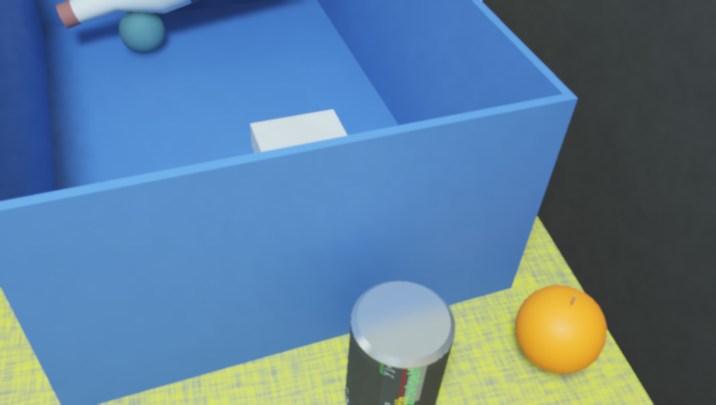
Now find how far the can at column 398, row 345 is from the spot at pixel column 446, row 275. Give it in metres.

About 0.140 meters.

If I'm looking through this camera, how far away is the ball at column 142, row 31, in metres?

About 0.839 meters.

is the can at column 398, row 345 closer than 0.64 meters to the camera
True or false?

True.

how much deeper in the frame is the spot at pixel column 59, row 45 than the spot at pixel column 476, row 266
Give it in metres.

About 0.293 meters.

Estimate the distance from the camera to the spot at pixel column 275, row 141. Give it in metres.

About 0.715 meters.

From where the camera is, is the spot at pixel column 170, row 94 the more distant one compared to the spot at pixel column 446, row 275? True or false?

True.

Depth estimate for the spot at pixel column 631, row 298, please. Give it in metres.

About 1.070 meters.

